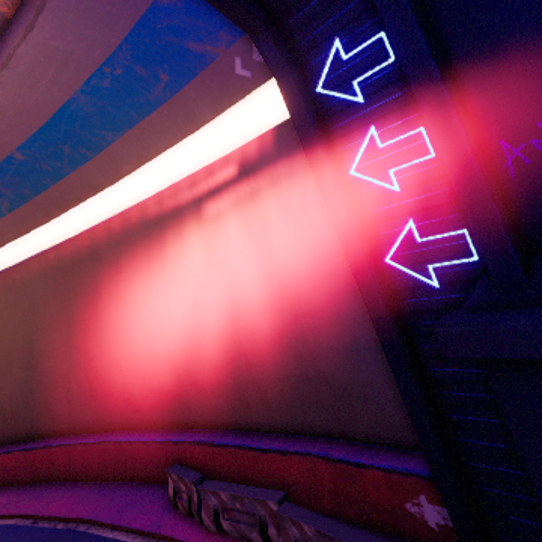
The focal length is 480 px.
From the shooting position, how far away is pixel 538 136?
560 cm

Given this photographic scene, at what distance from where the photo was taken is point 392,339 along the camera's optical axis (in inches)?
311

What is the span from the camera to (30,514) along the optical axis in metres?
15.9

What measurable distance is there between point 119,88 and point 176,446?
375 inches

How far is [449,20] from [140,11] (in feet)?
17.0

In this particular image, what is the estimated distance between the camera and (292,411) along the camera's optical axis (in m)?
11.5

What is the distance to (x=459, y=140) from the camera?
5.93 meters

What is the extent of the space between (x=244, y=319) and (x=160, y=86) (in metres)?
5.62

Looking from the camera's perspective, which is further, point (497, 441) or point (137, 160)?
point (137, 160)

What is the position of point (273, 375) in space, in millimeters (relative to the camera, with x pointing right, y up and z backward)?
(-16, -2254, -11535)

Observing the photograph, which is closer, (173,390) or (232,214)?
(232,214)

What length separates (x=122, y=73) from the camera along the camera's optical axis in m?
9.45

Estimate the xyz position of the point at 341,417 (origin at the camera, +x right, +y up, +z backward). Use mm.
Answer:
(1336, -2831, -10568)

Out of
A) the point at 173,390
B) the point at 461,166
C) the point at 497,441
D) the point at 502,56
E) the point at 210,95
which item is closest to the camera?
the point at 502,56

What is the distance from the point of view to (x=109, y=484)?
1600 cm

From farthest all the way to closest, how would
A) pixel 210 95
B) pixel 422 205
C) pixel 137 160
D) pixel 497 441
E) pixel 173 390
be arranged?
1. pixel 173 390
2. pixel 137 160
3. pixel 210 95
4. pixel 497 441
5. pixel 422 205

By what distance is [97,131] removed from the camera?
37.3ft

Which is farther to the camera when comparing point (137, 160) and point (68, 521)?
point (68, 521)

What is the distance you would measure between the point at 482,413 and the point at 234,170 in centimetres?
609

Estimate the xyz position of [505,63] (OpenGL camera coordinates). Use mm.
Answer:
(2675, 2402, -5497)

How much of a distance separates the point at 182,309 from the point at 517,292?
8.58 metres

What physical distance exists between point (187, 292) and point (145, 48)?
245 inches

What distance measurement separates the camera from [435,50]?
5.81m
